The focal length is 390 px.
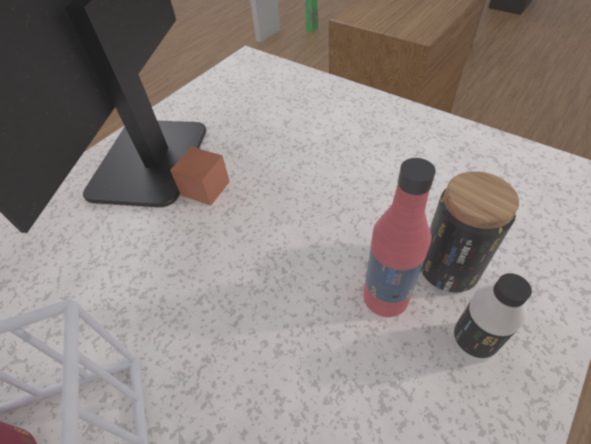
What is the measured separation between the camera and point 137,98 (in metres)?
0.606

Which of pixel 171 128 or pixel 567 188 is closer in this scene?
pixel 567 188

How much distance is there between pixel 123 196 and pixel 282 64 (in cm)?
48.3

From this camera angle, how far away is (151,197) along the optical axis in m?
0.642

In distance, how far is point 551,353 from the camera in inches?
17.93

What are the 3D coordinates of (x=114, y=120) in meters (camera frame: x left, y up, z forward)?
(1.113, 0.626, 2.387)

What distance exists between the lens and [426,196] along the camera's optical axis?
0.346 metres

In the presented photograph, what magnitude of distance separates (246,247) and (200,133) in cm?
28.4

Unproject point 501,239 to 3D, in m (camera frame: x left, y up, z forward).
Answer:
(-0.227, -0.019, 0.426)

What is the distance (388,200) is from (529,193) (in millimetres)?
219

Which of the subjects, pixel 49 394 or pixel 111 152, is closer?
pixel 49 394

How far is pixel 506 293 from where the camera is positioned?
362mm

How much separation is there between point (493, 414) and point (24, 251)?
678 millimetres

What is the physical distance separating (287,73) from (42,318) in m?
0.705

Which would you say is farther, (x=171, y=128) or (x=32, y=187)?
(x=171, y=128)

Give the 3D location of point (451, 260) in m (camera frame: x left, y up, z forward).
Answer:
(-0.184, -0.045, 0.458)

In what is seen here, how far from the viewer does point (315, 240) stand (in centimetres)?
57.8

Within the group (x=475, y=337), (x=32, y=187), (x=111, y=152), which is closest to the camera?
(x=475, y=337)

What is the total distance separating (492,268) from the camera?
0.531 m

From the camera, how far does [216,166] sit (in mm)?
615

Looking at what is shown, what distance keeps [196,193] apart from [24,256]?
0.276m

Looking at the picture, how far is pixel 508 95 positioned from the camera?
229.3cm

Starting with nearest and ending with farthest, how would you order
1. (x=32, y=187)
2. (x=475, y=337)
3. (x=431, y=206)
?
(x=475, y=337) → (x=32, y=187) → (x=431, y=206)
